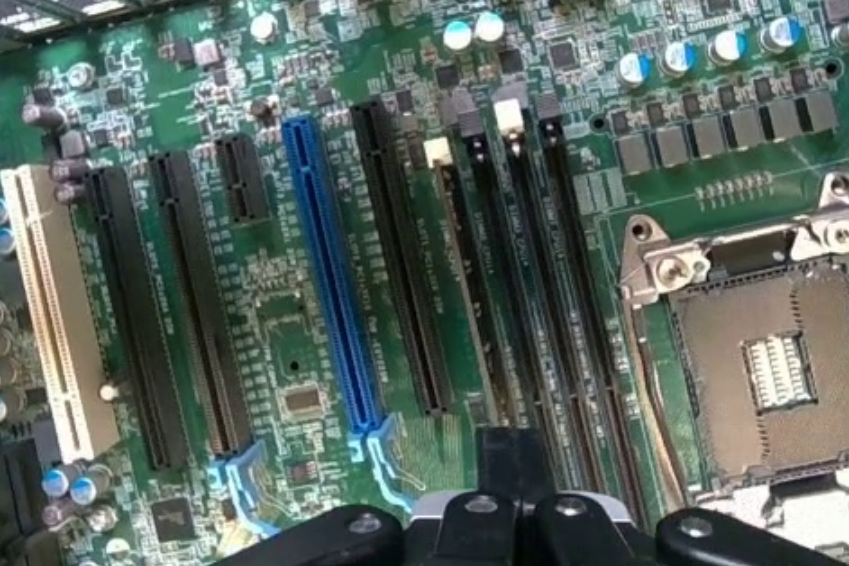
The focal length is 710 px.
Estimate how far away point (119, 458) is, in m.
0.214
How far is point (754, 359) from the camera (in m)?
0.200
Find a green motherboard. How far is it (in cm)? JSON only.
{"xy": [336, 38], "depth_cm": 21.0}
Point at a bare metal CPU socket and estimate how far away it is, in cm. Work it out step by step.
Location: (775, 363)
Edge pixels: (756, 274), (801, 475)
Size in the image = √((801 − 756)² + (475 − 274)²) = 206 px
Physical size ≈ 5.8 cm
Distance = focal length × physical size / size in the image = 710 × 5.8 / 206 = 20.0 cm
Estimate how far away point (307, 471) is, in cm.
21.0
